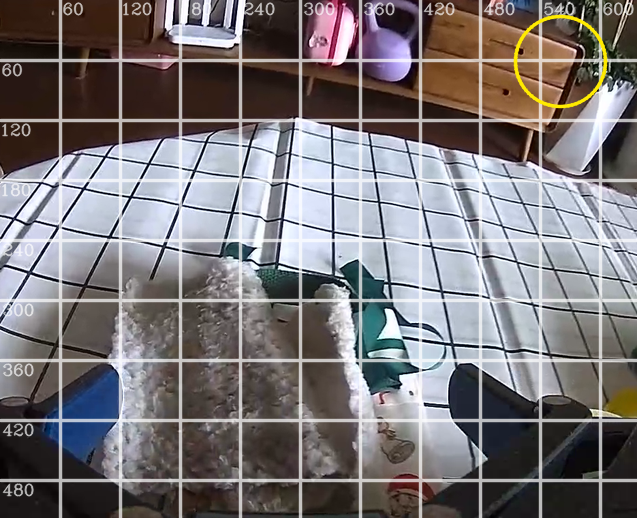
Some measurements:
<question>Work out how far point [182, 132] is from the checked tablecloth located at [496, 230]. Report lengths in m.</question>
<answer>1.19 m</answer>
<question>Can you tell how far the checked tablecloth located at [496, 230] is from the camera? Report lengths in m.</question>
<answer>0.43 m</answer>
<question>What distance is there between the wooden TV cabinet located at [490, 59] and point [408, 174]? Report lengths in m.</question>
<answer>1.24 m</answer>
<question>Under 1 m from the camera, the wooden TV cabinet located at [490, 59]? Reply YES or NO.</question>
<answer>NO</answer>
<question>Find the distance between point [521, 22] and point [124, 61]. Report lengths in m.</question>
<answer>1.40 m</answer>
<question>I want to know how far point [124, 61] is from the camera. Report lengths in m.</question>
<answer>1.68 m</answer>
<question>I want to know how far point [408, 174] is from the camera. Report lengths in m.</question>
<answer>0.47 m</answer>
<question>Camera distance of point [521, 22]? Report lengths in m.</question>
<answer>1.44 m</answer>
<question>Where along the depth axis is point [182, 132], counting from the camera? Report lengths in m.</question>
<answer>1.43 m</answer>
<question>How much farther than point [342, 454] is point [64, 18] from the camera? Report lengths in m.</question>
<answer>1.21 m</answer>
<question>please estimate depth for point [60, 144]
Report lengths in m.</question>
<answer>1.28 m</answer>
